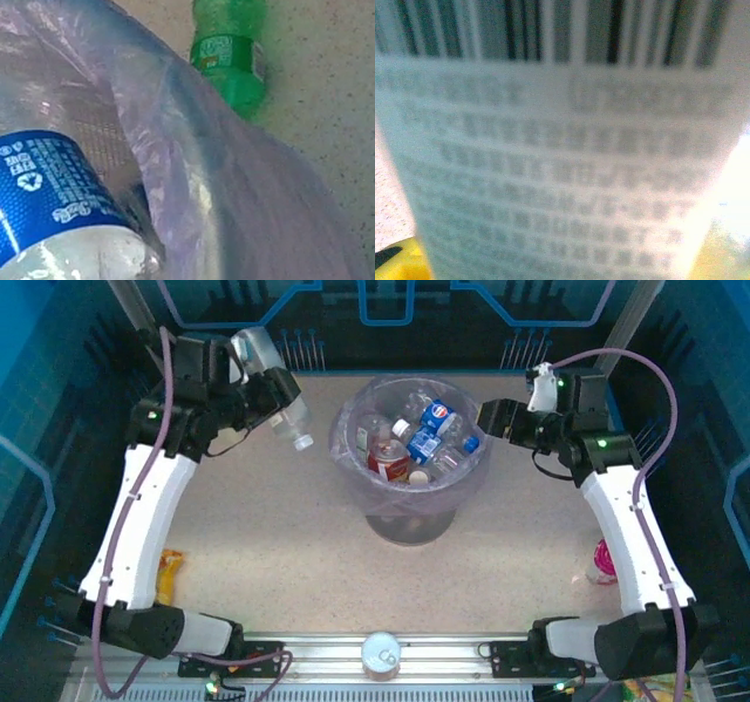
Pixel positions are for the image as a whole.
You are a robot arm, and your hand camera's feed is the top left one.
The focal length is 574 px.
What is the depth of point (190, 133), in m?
0.132
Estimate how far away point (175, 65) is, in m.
0.144
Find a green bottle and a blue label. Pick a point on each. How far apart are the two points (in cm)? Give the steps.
Green bottle: pixel (228, 40), depth ≈ 44.4 cm
Blue label: pixel (19, 209), depth ≈ 15.4 cm
Difference across the image ≈ 14.2 cm
Depth difference = 44.4 − 15.4 = 29.0 cm
Distance = √(difference across the image² + depth difference²) = √(14.2² + 29.0²) = 32.3 cm
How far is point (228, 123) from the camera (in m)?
0.138
